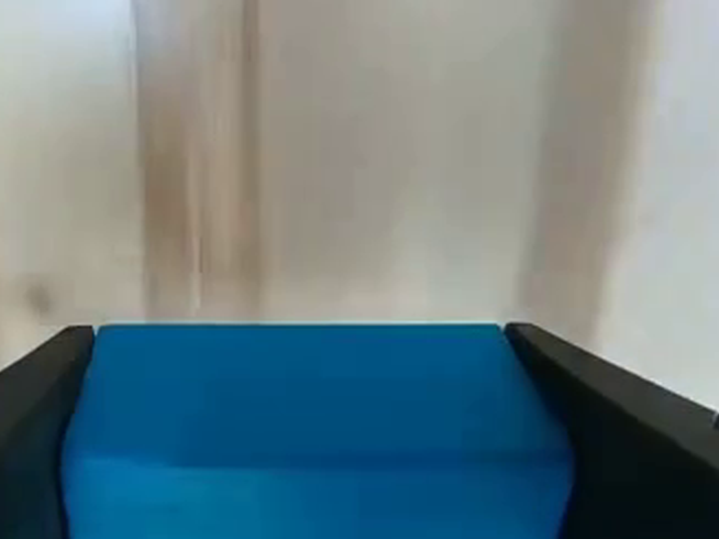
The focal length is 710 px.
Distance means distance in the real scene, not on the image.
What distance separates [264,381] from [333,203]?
0.204 feet

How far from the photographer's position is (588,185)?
15.5 cm

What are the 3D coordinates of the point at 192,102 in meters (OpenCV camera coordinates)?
(-0.033, -0.032, 0.135)

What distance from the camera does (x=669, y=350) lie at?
172mm

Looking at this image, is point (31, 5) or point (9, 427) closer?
point (9, 427)

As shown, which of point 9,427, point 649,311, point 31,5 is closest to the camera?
point 9,427

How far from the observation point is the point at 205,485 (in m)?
0.080

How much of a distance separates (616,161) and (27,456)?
12.7 cm

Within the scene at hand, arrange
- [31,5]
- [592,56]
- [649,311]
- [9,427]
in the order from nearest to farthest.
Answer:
[9,427], [31,5], [592,56], [649,311]

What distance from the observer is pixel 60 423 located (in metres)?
0.080

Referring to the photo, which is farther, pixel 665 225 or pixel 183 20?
pixel 665 225

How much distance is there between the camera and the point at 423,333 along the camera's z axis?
0.342 ft

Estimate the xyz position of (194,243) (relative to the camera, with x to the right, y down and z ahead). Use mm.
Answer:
(-34, -5, 145)

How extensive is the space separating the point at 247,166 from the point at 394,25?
0.128ft

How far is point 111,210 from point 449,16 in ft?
0.250

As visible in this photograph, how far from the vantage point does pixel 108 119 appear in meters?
0.133

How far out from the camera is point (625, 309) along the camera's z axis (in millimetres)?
167

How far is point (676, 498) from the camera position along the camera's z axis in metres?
0.077

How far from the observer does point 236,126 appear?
0.138 m

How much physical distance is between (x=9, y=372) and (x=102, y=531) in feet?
0.071

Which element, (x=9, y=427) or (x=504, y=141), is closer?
(x=9, y=427)

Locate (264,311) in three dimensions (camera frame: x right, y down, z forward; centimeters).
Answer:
(-2.1, 0.9, 15.3)

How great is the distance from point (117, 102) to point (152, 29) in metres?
0.015
